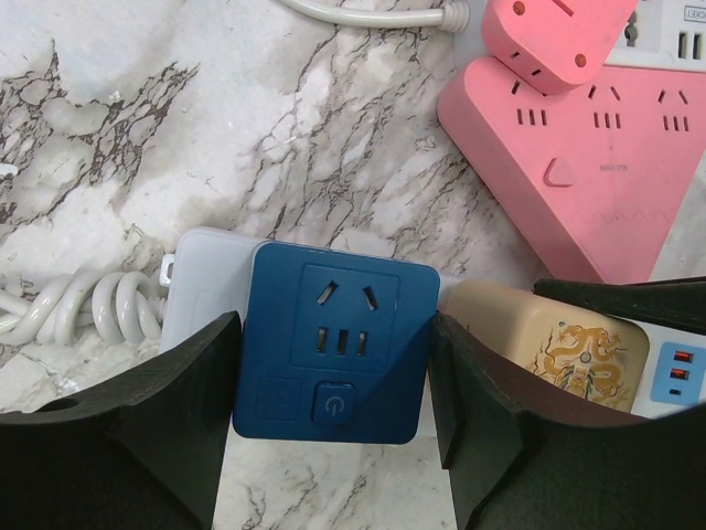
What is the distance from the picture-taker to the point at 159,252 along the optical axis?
0.201 metres

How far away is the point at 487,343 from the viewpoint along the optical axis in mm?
152

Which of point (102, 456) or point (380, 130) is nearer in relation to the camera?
point (102, 456)

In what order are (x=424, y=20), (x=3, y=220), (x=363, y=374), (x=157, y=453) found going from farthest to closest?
(x=424, y=20)
(x=3, y=220)
(x=363, y=374)
(x=157, y=453)

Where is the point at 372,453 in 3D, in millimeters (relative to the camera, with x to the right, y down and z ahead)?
(8, 100, 235)

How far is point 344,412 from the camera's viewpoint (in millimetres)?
131

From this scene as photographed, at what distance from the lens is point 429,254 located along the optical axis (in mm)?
231

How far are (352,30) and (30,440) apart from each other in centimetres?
21.5

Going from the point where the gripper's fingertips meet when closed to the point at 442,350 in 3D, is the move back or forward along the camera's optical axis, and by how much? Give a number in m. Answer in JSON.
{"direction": "back", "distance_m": 0.026}

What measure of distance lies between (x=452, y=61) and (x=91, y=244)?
0.198 metres

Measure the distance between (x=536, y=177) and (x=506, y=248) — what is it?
5.2cm

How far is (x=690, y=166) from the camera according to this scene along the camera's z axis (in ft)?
0.738

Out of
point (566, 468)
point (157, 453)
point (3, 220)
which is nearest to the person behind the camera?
point (566, 468)

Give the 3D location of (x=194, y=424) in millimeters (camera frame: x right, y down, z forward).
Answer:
(-38, 36, 100)

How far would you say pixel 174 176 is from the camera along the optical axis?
0.654ft

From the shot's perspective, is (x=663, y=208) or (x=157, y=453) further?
(x=663, y=208)

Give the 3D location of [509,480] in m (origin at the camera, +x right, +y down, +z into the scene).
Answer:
(0.026, 0.036, 0.073)

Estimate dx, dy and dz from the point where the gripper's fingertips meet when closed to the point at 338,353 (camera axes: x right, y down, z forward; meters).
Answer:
(0.001, 0.007, -0.016)

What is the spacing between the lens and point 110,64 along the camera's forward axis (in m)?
0.189

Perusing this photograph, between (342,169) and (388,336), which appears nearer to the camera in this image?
(388,336)

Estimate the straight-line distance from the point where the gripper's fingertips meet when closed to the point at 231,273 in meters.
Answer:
0.054

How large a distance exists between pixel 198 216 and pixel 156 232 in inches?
0.79

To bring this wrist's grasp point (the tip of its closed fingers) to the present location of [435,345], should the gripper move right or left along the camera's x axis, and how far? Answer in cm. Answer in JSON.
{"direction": "right", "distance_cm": 3.1}

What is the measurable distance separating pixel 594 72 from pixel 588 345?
125 millimetres

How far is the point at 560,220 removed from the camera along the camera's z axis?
0.202 meters

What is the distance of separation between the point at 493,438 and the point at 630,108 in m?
0.208

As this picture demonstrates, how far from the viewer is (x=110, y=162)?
19.3cm
